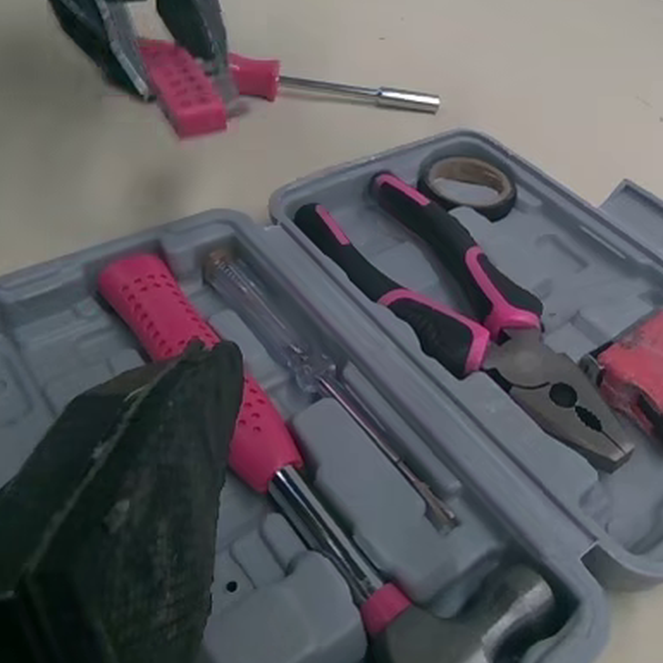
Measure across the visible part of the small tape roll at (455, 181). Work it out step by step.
Real size ≈ 4.4 cm
Edges: (422, 173), (515, 196)
Apparent size = √((515 − 422)² + (196 − 173)²) = 96 px
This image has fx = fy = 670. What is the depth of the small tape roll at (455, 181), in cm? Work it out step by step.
Distance = focal length × real size ÷ apparent size = 670 × 4.4 ÷ 96 = 30.7 cm
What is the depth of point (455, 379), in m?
0.220
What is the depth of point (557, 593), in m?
0.172
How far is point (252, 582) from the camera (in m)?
0.172
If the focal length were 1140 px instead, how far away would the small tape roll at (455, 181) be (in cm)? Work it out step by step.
Distance = focal length × real size ÷ apparent size = 1140 × 4.4 ÷ 96 = 52.2 cm
